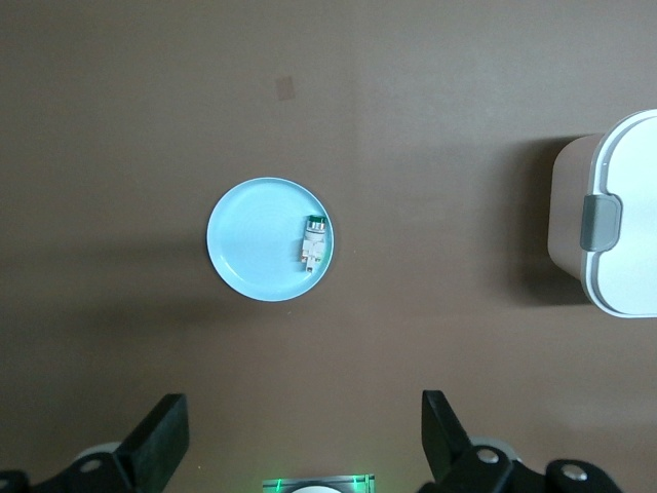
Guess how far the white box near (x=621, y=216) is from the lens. As far as I can tell, the white box near (x=621, y=216) is 0.443 m from the camera.
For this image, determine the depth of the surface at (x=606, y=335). The surface at (x=606, y=335) appears at a camera distance of 0.641 m.
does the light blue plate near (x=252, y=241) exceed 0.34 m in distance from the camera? yes
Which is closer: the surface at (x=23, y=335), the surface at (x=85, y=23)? Of the surface at (x=85, y=23) and the surface at (x=23, y=335), the one nearer the lens is the surface at (x=85, y=23).
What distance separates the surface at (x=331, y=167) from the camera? The estimated depth of the surface at (x=331, y=167) from the camera is 0.578 m.
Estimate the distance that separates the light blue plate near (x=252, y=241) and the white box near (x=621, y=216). The estimated distance from the white box near (x=621, y=216) to the light blue plate near (x=252, y=241) is 0.471 m.
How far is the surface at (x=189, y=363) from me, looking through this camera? From where the picture was taken, the surface at (x=189, y=363) is about 0.642 m away.
